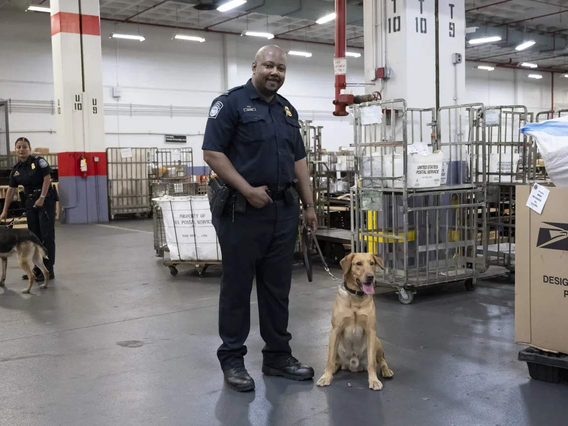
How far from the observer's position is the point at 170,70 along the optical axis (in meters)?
19.2

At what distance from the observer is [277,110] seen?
3.32 metres

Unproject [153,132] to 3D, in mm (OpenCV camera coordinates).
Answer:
(-4225, -2624, 19038)

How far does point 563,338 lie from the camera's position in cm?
318

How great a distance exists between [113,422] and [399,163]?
340cm

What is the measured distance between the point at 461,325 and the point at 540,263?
1.40 m

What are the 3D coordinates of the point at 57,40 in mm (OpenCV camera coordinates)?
(-5058, -3845, 13137)

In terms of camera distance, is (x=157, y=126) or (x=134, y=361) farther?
(x=157, y=126)

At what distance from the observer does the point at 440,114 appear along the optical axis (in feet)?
20.6

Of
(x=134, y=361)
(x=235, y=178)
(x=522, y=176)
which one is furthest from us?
(x=522, y=176)

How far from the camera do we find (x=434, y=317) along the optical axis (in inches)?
189

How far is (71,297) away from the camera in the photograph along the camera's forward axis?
235 inches

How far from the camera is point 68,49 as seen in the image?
13.1 metres

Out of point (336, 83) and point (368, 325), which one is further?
point (336, 83)

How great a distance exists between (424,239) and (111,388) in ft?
12.1

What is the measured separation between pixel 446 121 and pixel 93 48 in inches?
385

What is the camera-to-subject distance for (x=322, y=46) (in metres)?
21.9

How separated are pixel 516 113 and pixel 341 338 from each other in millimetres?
4022

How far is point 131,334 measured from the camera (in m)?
4.52

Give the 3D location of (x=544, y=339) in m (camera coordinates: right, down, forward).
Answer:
(1.46, 0.71, 3.26)

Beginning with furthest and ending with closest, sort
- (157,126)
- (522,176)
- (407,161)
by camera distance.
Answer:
(157,126) > (522,176) > (407,161)

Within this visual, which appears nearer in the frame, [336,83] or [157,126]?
[336,83]

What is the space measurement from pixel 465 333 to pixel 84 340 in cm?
284
